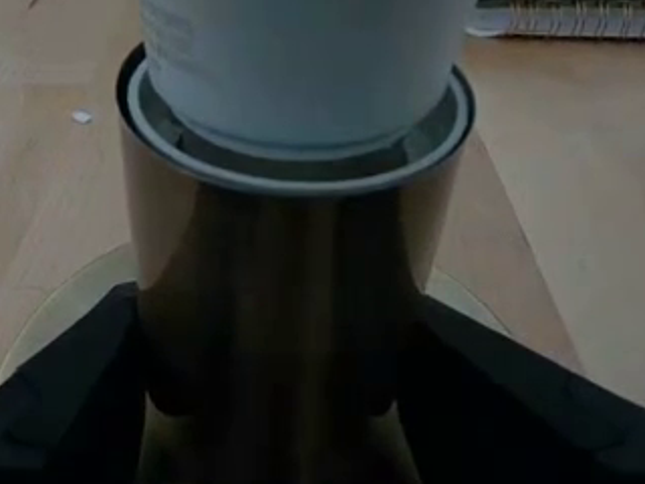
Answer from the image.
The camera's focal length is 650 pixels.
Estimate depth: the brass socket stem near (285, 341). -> 7.7 cm
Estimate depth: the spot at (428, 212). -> 7.5 cm
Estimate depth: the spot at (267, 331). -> 7.6 cm
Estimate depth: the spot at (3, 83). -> 21.5 cm
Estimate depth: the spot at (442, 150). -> 7.2 cm
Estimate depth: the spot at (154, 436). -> 10.0 cm
